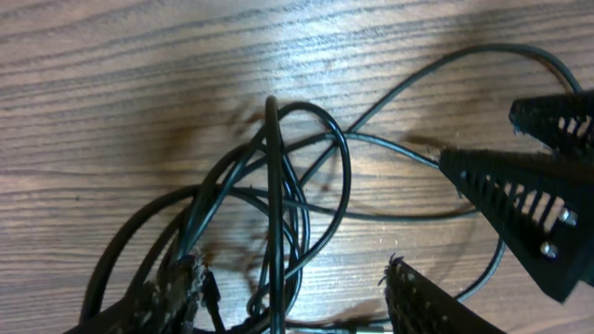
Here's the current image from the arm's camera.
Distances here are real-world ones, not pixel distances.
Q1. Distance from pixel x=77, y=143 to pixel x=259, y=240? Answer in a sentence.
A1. My estimate is 4.9 inches.

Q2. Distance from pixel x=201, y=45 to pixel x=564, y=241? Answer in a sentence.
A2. My estimate is 7.6 inches.

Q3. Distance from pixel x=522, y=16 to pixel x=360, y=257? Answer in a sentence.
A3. My estimate is 7.6 inches.

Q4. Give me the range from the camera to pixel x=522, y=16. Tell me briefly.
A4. About 7.5 inches from the camera.

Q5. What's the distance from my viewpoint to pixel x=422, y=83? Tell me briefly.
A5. About 7.6 inches from the camera.

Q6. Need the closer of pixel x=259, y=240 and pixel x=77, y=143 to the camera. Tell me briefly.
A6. Closer: pixel x=77, y=143

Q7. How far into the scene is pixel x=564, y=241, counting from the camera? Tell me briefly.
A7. Approximately 4.7 inches.

